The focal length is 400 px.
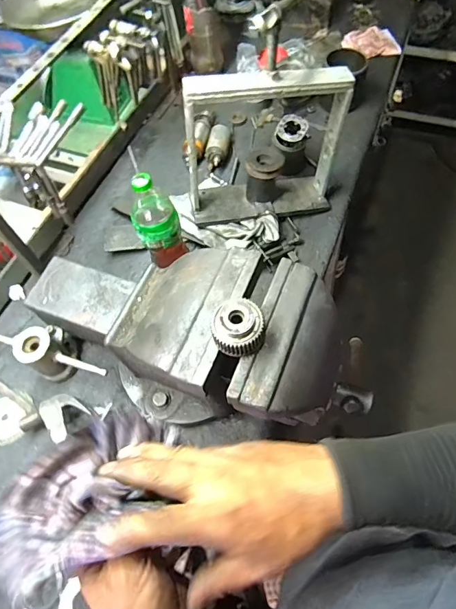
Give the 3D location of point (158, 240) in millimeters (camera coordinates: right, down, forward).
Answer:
(-118, -112, 700)

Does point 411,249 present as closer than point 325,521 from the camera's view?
No

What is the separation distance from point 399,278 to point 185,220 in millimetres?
1091

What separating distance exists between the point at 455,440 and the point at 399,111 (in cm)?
209.5

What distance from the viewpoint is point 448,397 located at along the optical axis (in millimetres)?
1453

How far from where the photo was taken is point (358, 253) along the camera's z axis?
1696 millimetres

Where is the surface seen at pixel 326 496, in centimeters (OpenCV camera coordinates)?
(7.3, 14.1, 29.9)

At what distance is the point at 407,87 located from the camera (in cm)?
190.2

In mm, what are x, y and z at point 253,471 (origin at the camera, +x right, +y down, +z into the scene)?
(20, 128, 315)

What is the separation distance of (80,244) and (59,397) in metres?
0.38

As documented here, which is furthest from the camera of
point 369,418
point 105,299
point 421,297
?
point 421,297

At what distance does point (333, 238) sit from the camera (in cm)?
87.1

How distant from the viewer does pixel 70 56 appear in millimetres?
998

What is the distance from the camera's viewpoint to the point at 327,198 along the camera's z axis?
3.041 feet

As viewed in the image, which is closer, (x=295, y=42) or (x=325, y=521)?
(x=325, y=521)

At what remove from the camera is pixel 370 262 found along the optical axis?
1661mm

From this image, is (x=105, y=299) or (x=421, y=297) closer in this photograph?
(x=105, y=299)

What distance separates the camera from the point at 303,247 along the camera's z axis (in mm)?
874

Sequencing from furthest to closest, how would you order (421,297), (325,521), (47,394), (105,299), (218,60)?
(421,297) > (218,60) > (47,394) > (105,299) > (325,521)

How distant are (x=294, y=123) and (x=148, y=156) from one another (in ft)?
1.19

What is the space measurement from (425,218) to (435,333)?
22.23 inches

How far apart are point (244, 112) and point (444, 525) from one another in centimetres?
101.5

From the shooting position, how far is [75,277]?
2.294ft
